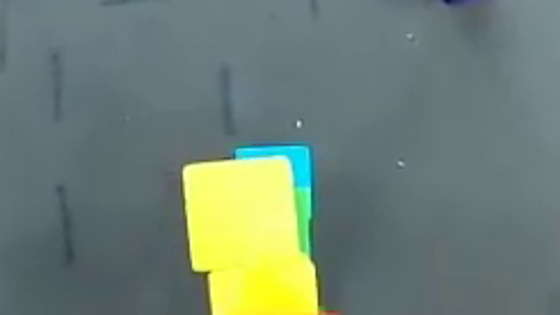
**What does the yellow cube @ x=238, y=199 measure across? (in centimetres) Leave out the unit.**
3.0

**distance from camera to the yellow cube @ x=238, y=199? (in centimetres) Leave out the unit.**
13.3

